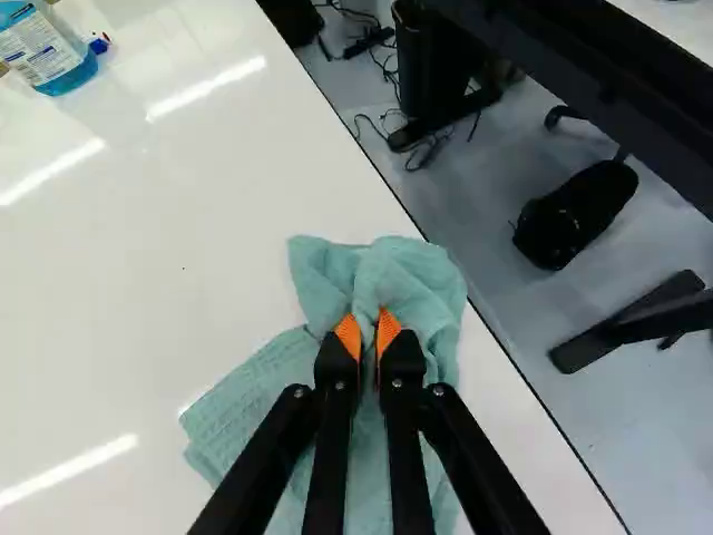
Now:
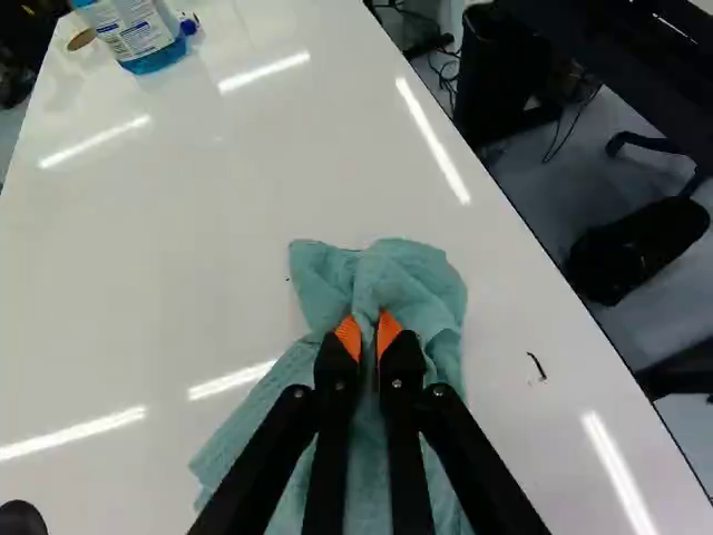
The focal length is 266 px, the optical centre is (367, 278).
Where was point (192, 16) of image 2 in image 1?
[101, 35]
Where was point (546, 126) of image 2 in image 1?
[488, 108]
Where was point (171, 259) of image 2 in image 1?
[81, 263]
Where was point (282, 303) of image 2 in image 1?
[180, 289]
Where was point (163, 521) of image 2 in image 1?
[81, 492]
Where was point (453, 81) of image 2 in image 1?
[396, 73]
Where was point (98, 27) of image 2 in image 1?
[6, 56]
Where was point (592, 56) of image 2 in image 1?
[494, 34]
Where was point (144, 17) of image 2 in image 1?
[49, 42]
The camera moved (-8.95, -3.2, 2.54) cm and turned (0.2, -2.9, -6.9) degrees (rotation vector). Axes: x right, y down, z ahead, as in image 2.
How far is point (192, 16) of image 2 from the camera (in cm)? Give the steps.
Same point in image 1: (101, 35)
Lens distortion: too large to triangulate
Depth ≈ 42.6 cm
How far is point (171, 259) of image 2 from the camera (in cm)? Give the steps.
Same point in image 1: (81, 263)
Lens distortion: too large to triangulate
Depth ≈ 26.8 cm
